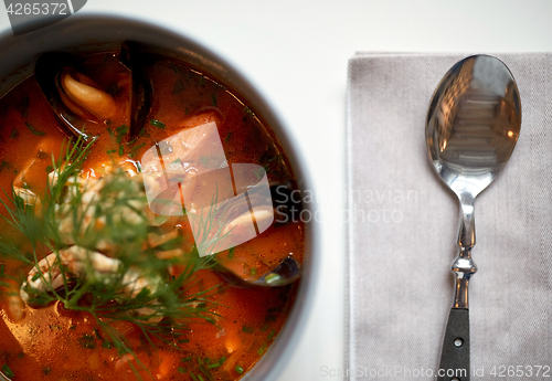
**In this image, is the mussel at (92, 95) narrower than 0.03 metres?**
No.

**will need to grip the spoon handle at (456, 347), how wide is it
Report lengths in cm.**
About 1.2 centimetres.

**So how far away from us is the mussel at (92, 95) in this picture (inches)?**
About 10.2 inches.

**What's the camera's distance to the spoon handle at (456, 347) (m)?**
About 0.281 metres.

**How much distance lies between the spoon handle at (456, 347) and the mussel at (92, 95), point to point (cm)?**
About 20.9 centimetres.

